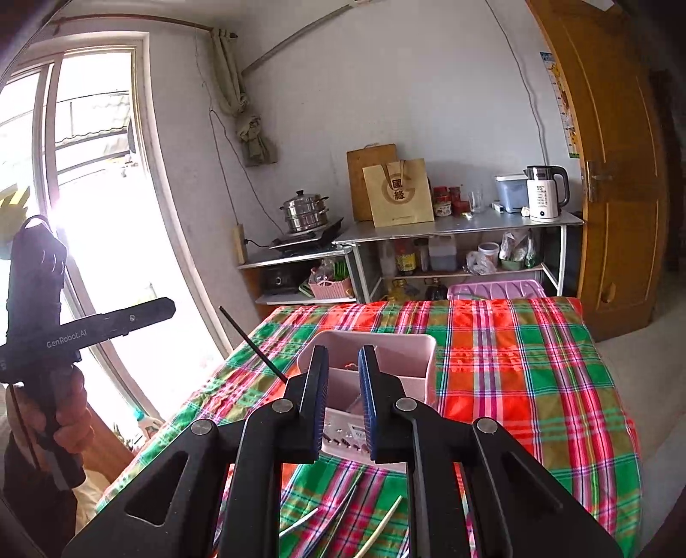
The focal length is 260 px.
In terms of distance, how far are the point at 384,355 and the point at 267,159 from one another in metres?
1.70

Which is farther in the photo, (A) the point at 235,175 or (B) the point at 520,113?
(A) the point at 235,175

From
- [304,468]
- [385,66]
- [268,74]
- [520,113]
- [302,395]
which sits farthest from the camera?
[268,74]

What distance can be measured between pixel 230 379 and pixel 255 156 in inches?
61.26

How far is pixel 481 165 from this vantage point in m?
1.22

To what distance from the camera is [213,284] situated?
53.87 inches

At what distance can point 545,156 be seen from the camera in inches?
40.25

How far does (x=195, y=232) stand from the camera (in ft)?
4.11

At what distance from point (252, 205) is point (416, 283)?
3.810ft

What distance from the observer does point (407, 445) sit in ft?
0.20

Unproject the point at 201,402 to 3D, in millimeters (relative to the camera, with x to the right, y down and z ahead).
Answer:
(-278, 228, 438)

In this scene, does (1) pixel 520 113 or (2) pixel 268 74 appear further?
(2) pixel 268 74

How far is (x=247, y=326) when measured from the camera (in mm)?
1591

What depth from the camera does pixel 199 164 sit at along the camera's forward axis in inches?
47.95

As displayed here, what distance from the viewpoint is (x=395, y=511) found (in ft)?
0.68

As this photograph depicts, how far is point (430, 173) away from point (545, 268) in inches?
33.40

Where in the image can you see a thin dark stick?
(248,340)

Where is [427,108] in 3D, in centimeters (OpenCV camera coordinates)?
(49.0, -101.6, 118.3)
